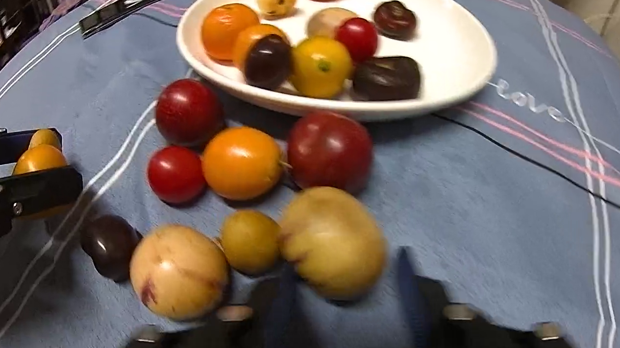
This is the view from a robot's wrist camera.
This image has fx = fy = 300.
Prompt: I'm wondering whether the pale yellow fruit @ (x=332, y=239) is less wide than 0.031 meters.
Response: nope

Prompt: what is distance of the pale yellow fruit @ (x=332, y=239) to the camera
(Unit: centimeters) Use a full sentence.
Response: The camera is separated from the pale yellow fruit @ (x=332, y=239) by 9.8 centimeters.

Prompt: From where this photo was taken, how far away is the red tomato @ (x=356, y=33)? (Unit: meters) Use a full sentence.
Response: In camera coordinates, the red tomato @ (x=356, y=33) has a depth of 0.174 meters.

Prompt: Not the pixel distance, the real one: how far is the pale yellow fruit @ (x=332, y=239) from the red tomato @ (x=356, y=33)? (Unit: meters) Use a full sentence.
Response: The red tomato @ (x=356, y=33) lies at a distance from the pale yellow fruit @ (x=332, y=239) of about 0.135 meters.

